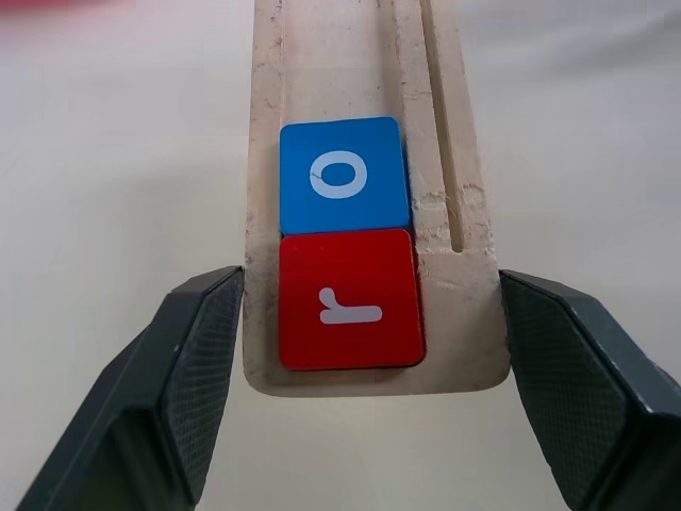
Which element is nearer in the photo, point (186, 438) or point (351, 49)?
point (186, 438)

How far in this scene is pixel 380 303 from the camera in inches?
3.62

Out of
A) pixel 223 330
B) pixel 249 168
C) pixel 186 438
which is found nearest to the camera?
pixel 186 438

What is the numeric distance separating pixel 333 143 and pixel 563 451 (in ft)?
0.272

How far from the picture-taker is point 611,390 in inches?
2.37

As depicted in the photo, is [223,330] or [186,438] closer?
[186,438]

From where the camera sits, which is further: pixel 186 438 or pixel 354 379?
pixel 354 379

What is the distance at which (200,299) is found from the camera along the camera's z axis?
0.246 feet

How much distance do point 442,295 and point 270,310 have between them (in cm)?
4.0

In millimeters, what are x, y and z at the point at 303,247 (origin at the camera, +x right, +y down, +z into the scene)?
(-9, -2, 97)

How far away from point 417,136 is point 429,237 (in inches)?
1.14

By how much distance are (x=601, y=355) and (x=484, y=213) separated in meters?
0.047

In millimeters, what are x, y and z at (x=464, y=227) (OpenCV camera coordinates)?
(30, -7, 101)

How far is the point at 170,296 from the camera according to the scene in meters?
0.077

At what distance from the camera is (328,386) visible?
9.3cm

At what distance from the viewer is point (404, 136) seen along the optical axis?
0.111m

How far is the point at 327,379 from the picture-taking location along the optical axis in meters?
0.093

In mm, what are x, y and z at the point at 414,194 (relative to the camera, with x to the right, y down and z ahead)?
(18, -16, 103)

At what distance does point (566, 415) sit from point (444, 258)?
0.134 feet

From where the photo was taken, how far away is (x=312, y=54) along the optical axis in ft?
0.414

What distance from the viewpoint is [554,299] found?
75 millimetres

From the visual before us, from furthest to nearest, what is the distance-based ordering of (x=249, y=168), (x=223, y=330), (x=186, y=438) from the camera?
1. (x=249, y=168)
2. (x=223, y=330)
3. (x=186, y=438)
